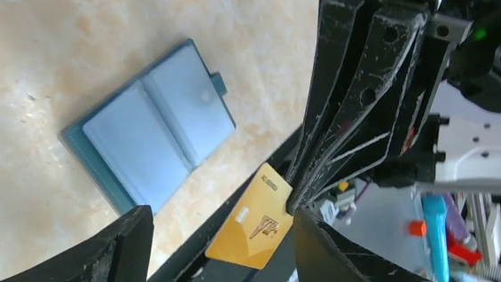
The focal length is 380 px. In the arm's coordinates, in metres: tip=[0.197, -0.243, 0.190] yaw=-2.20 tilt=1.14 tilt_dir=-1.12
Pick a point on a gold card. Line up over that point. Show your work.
Gold card: at (256, 225)
Spot straight below the gripper: (45, 206)
Error right in the image ≈ 0.059 m
Error up in the image ≈ -0.008 m
Image right, in the arm's axes = (cos(yaw), sin(yaw)) = (cos(-2.20), sin(-2.20)) = (-0.589, -0.808)
Image up, in the arm's axes = (-sin(yaw), cos(yaw)) = (0.808, -0.589)
Move = error right * image right + error up * image up = 0.059 * (-0.589, -0.808) + (-0.008) * (0.808, -0.589) = (-0.041, -0.043) m
New position = tip + move = (0.197, -0.243) + (-0.041, -0.043) = (0.156, -0.286) m
Distance to move = sqrt((-0.041)^2 + (-0.043)^2) = 0.059 m
Lined up before moving (within 0.02 m)? 0.059 >= 0.02, so no
